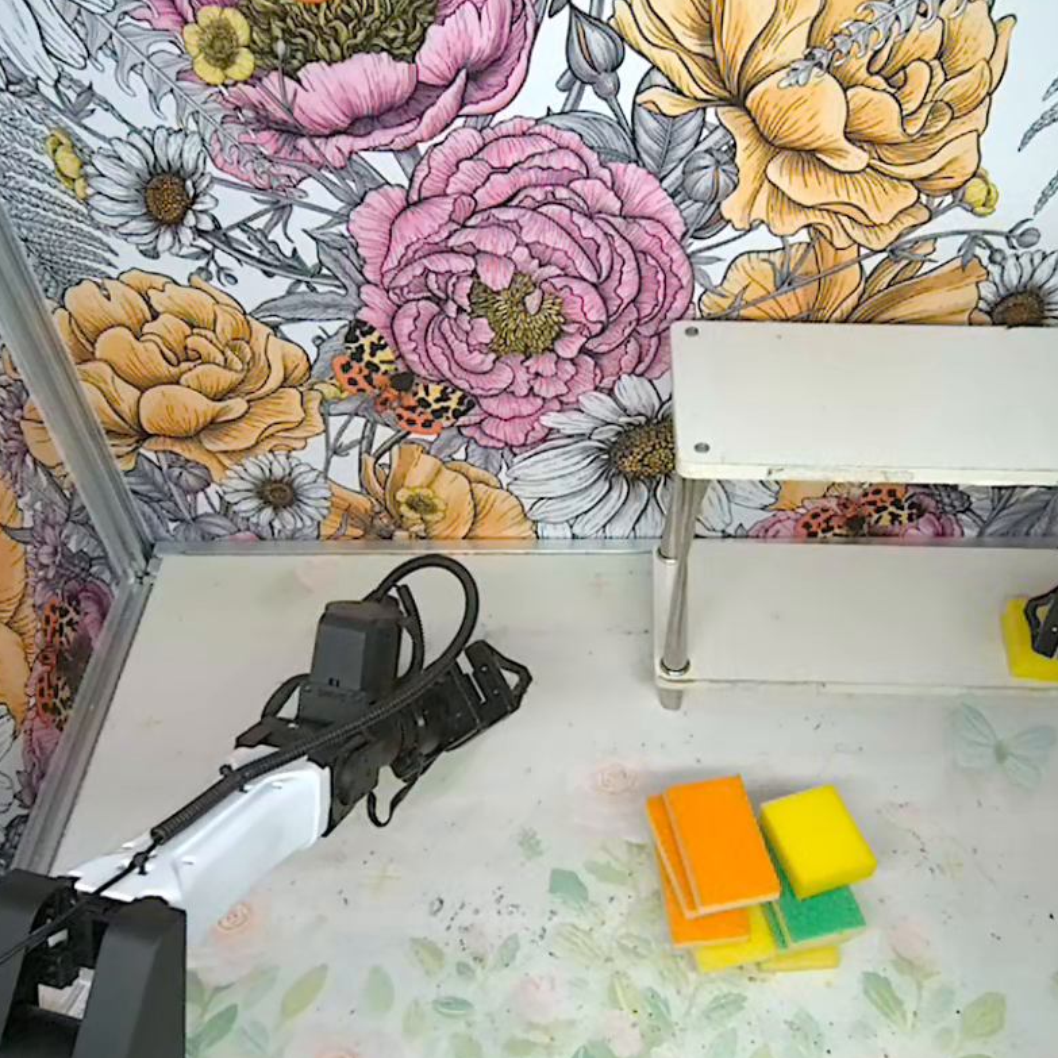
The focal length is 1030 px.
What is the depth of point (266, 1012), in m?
0.88
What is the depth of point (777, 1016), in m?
0.88
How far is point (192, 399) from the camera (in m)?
1.12
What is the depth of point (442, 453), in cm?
118.9
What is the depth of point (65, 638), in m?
1.14
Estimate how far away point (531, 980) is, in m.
0.90
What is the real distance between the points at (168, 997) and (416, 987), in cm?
44.9
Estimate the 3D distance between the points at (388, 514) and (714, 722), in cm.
48.3
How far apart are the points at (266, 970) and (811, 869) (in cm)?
48.7
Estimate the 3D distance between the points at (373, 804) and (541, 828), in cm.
27.8
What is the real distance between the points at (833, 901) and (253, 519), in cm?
82.2
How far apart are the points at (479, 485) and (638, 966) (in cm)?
59.8
